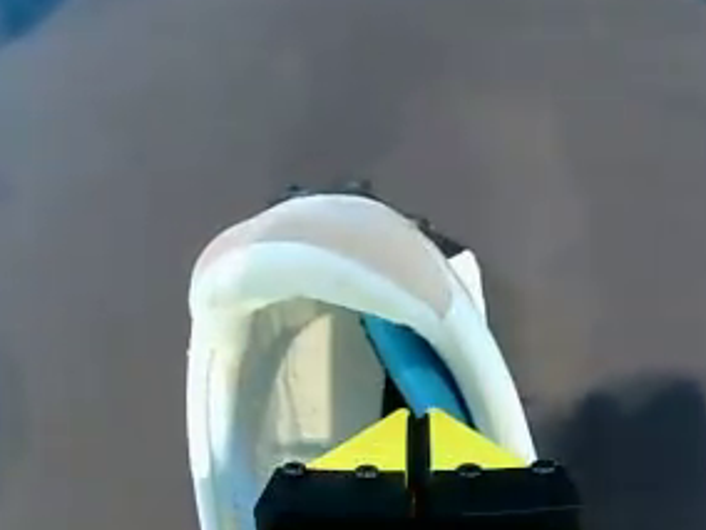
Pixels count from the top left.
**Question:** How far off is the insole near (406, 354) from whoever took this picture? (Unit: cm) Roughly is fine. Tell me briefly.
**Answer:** Roughly 12 cm.

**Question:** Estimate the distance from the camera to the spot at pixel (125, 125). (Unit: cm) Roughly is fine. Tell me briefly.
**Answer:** Maybe 24 cm.

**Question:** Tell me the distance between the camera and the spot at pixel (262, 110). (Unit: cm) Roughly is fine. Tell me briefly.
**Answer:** Around 23 cm.

